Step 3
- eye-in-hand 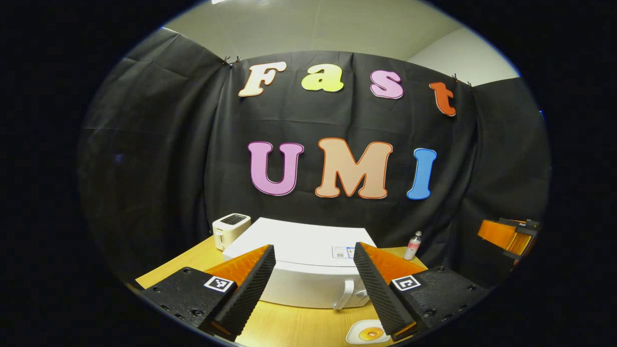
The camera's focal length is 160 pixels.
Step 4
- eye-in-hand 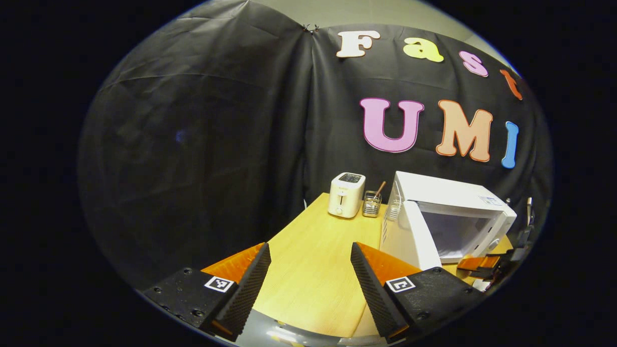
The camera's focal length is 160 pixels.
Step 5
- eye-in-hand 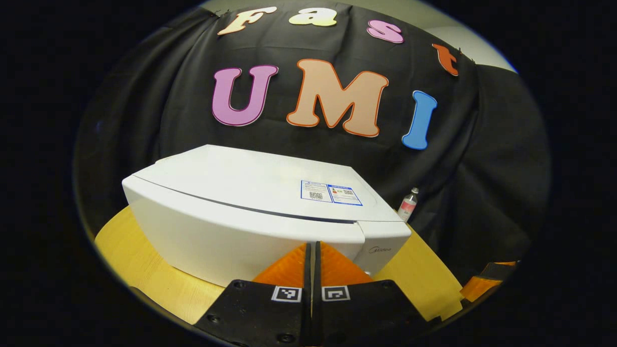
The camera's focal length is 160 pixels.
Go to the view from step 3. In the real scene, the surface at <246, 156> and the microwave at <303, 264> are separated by 0.683 m, point to point.
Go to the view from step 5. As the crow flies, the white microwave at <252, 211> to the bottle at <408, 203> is 0.535 m.
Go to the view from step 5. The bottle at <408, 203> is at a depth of 0.482 m.
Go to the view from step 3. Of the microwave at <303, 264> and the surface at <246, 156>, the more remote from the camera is the surface at <246, 156>.
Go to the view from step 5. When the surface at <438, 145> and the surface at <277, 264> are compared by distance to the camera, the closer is the surface at <277, 264>.
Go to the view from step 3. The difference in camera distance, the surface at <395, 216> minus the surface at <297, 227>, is 0.166 m.
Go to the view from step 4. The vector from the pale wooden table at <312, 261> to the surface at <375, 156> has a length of 0.616 m.
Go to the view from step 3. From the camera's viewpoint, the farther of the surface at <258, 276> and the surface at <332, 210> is the surface at <332, 210>.
